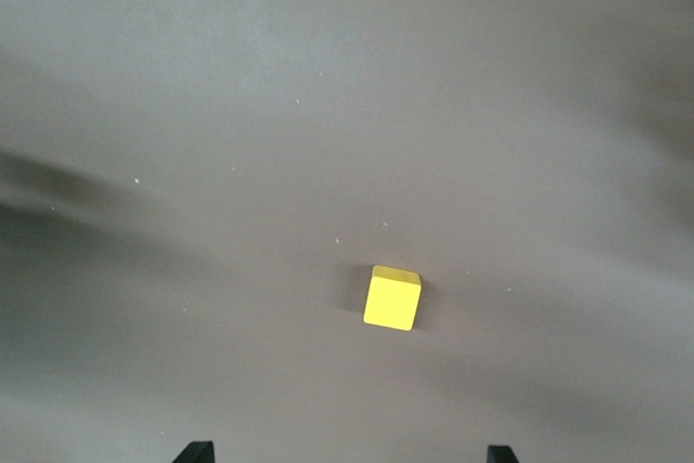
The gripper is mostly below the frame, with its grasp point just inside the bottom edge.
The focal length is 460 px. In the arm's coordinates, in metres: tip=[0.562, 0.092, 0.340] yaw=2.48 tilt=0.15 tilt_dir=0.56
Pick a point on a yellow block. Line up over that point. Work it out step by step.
Yellow block: pixel (395, 288)
Going straight down, the gripper lands at: (389, 260)
Offset right in the picture ~ 0.007 m
Offset up in the picture ~ -0.019 m
Picture right, in the arm's axes = (cos(yaw), sin(yaw)) = (cos(2.48), sin(2.48)) = (-0.789, 0.614)
Picture up, in the arm's axes = (-sin(yaw), cos(yaw)) = (-0.614, -0.789)
Move = offset right * picture right + offset up * picture up = 0.007 * (-0.789, 0.614) + (-0.019) * (-0.614, -0.789) = (0.006, 0.019) m
Goal = tip + move = (0.562, 0.092) + (0.006, 0.019) = (0.568, 0.111) m
Length of the move = sqrt(0.006**2 + 0.019**2) = 0.01992 m
Lined up before the move (within 0.02 m)? 0.01992 < 0.02, so yes
